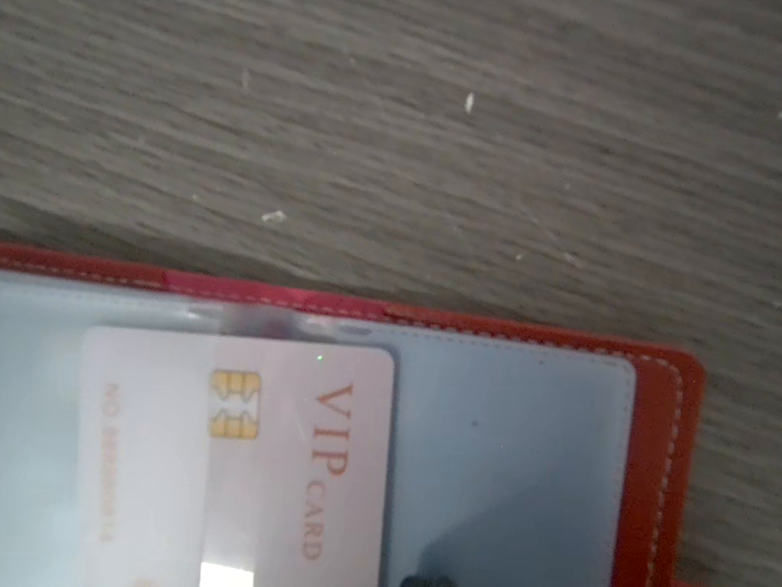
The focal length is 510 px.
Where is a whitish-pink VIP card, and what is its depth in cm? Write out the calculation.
Pixel: (234, 435)
Edges: (81, 543), (381, 557)
Size in pixels = √((381 − 81)² + (557 − 543)²) = 300 px
Real size ≈ 5.2 cm
Depth = focal length × real size / size in pixels = 510 × 5.2 / 300 = 8.8 cm
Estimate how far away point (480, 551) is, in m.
0.088
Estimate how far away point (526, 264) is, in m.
0.093
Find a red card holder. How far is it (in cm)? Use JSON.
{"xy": [668, 372], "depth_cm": 9.1}
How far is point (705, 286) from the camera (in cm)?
9.1
